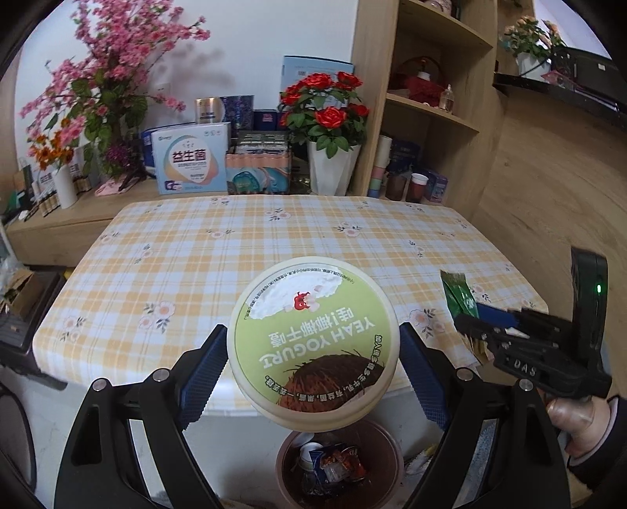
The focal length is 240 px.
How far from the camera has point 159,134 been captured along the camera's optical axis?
60.1 centimetres

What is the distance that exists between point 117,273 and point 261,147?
1.982 feet

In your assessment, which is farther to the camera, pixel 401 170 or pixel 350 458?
pixel 401 170

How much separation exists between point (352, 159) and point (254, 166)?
30.8cm

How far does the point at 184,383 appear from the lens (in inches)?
2.60

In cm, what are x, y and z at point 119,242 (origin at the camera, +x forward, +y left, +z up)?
(45.2, 47.1, 4.4)

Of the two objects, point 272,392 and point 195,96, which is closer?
point 272,392

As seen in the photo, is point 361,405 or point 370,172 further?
point 370,172

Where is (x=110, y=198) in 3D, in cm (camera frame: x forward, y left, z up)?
(70.7, 82.7, 25.4)

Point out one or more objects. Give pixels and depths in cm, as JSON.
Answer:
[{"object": "round yogurt tub", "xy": [314, 337], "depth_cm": 10.2}, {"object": "table", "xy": [165, 251], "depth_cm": 44.7}, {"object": "green strip", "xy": [459, 294], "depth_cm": 21.7}, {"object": "brown trash bin", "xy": [376, 443], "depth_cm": 43.1}]

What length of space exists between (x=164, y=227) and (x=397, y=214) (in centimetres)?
65.5

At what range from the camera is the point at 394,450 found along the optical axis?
371mm

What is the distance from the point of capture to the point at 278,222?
1.902 feet

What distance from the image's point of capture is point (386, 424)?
24.97 inches

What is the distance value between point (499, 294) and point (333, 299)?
558 mm

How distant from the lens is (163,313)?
326 millimetres

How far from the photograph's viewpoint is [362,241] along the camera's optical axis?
0.552m

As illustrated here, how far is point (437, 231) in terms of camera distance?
650 mm
